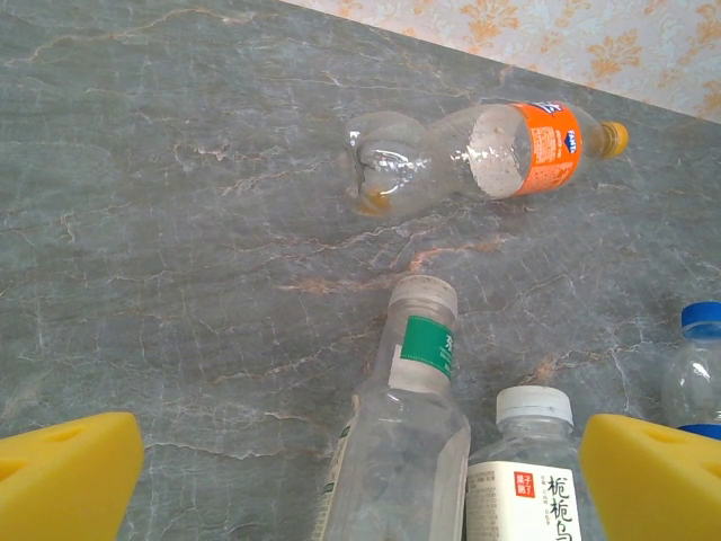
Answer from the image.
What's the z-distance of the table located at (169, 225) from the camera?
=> The table located at (169, 225) sits about 28.5 centimetres away.
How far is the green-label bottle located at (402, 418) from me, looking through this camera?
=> 19.5 centimetres from the camera.
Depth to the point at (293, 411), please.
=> It's 24.7 centimetres away.
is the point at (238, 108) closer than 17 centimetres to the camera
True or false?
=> false
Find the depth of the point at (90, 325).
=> Approximately 24.4 centimetres.
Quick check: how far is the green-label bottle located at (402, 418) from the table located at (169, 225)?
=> Around 19.2 centimetres, point to point.
